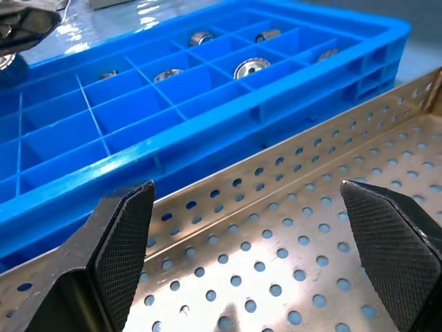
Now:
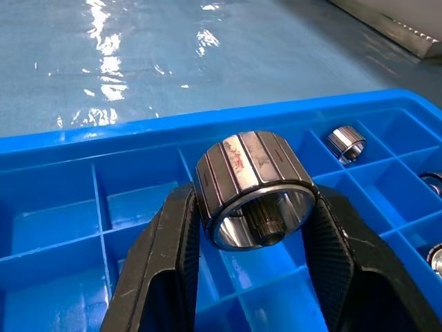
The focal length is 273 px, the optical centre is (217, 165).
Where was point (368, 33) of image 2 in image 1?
out of view
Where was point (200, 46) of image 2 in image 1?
hidden
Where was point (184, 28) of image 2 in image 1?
[112, 29]
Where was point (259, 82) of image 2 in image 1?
hidden
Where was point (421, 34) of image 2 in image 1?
out of view
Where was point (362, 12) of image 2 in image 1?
out of view
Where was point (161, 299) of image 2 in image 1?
on the gripper
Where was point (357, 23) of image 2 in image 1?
out of view
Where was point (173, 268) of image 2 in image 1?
on the gripper
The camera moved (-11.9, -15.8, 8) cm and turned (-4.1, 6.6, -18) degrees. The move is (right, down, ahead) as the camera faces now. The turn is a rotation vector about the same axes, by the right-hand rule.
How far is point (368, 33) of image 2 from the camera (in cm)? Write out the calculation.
Match in image 1: out of view, so can't triangulate
Depth by eye ≈ 53.2 cm
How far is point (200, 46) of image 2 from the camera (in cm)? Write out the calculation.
Match in image 1: hidden, so can't triangulate
Depth by eye ≈ 38.1 cm
